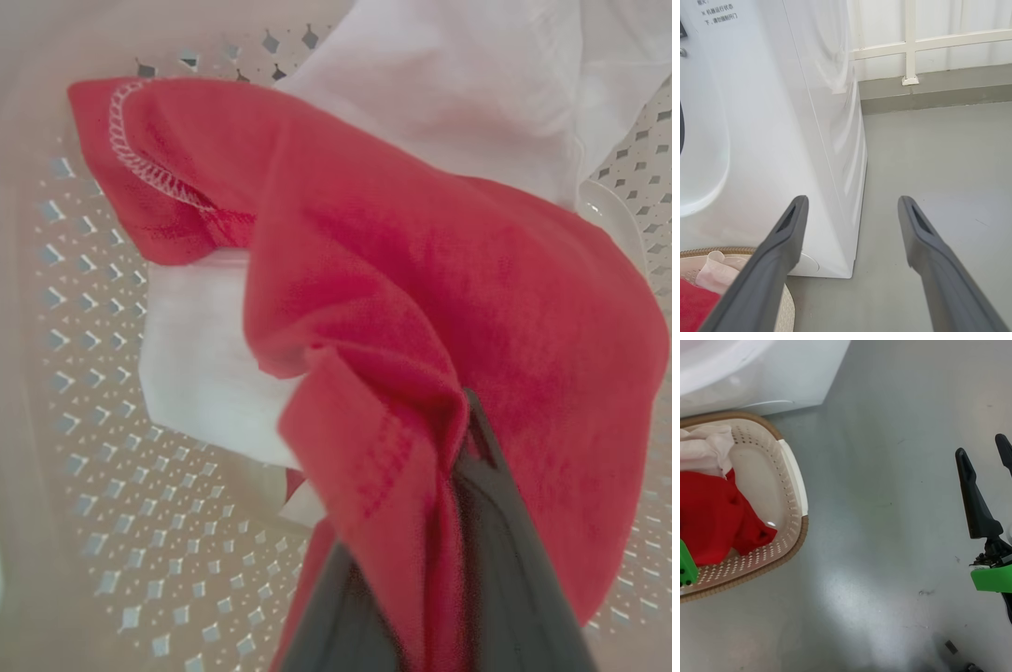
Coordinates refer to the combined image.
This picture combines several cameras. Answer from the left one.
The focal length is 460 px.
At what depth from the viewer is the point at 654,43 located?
0.156 m

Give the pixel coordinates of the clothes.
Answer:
(438, 280)

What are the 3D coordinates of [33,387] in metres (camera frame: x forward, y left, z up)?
(0.188, 0.107, -0.019)

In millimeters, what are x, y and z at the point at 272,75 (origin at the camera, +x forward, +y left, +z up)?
(215, 27, 114)

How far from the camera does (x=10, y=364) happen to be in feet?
0.605

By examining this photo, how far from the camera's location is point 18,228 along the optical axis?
0.194m

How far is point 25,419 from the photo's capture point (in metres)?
0.180

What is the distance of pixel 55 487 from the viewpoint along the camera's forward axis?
17.8cm

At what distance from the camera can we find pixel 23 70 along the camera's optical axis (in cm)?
18.1

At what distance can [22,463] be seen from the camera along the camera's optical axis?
0.563ft

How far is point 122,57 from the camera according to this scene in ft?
0.657
